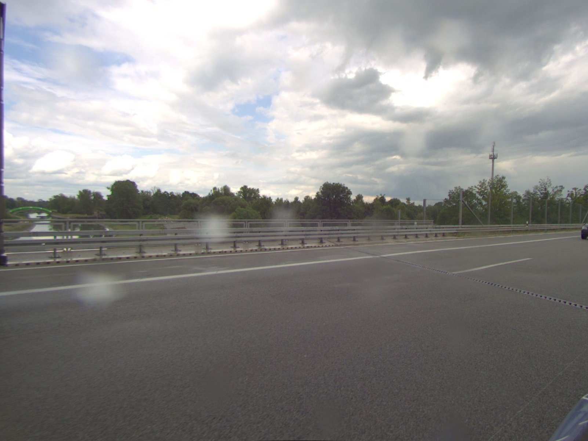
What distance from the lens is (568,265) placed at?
1095 centimetres

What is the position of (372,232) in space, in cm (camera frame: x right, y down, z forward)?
(473, 70, 2177)

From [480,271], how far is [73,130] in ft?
31.3

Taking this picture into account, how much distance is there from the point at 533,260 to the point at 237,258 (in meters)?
10.2

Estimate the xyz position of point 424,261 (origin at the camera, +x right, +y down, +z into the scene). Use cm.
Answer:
(428, 129, 1191)

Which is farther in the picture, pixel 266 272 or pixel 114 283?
pixel 266 272

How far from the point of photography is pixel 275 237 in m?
17.2

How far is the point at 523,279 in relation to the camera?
28.0ft

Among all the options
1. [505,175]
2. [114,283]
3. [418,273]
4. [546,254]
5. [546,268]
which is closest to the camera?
[114,283]

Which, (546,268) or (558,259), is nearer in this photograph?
(546,268)

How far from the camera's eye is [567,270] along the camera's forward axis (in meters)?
9.97

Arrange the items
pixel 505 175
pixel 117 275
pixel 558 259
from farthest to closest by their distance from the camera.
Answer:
pixel 505 175, pixel 558 259, pixel 117 275

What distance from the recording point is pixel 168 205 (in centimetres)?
723

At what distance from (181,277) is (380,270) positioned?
512 cm

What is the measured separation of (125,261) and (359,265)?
716cm

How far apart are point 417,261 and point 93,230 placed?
36.1ft

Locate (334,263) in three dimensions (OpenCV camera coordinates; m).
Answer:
(1.22, 1.24, 10.95)

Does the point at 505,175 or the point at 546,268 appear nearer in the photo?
the point at 546,268

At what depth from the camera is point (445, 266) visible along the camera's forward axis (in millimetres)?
10571

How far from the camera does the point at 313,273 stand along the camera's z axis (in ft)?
29.9

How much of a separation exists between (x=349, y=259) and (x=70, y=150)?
8.86 m

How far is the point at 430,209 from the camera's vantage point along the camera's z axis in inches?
1228

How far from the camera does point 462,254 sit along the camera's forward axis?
1411 centimetres
